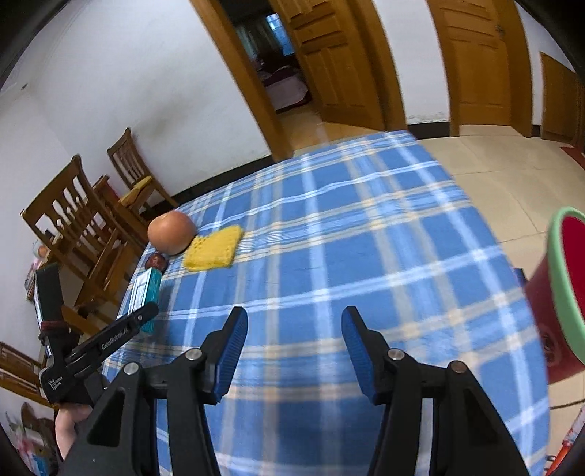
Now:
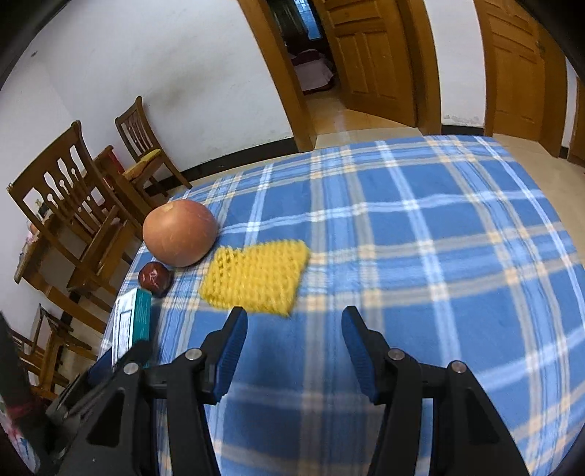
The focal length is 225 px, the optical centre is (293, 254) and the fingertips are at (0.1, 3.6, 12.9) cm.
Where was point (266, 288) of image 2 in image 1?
[217, 252]
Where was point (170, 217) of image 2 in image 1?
[165, 222]
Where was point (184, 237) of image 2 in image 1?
[174, 234]
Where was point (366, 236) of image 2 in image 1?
[277, 217]
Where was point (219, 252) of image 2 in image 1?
[195, 240]
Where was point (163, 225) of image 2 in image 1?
[161, 227]
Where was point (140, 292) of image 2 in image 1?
[153, 270]
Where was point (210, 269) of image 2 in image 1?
[189, 249]
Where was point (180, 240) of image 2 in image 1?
[171, 236]
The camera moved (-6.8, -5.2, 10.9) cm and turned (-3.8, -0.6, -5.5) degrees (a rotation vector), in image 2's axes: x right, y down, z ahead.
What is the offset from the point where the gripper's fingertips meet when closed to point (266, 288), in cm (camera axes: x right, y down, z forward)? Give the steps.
Same point in image 1: (217, 252)
Lens distortion: small
Corrected for the turn = (217, 252) rotated by (3.8, 0.6, 5.5) degrees = (221, 230)
Shift in y = 230 - 288 = -58 px
Pixels from centre = 230 - 254 = -24 px
Depth = (focal length × move down - pixels from centre × move ahead) / shift = (225 × (-5.2) - (-24) × 10.9) / (-58) = (-1170 - (-261.6)) / (-58) = -908.4 / (-58) = 15.7 cm
Right of the camera = (x - centre x) × depth / focal length = (266 - 293) × 15.7 / 225 = -1.9 cm
Down from the camera = (y - centre y) × depth / focal length = (288 - 254) × 15.7 / 225 = 2.4 cm
Offset = (right, down, depth) - fingertips = (-1.9, 2.4, 15.7) - (0.1, 3.6, 12.9) = (-2.0, -1.2, 2.8) cm
Is that point where the fingertips would close? no
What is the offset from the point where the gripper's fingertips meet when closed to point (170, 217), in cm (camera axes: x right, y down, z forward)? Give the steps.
Same point in image 1: (165, 222)
Lens distortion: too large to triangulate
Estimated depth ≈ 18.2 cm
Right of the camera ≈ -11.2 cm
Down from the camera ≈ -3.4 cm
Offset = (right, down, depth) - fingertips = (-11.2, -3.4, 18.2) - (0.1, 3.6, 12.9) = (-11.3, -7.0, 5.3) cm
Is that point where the fingertips would close? no
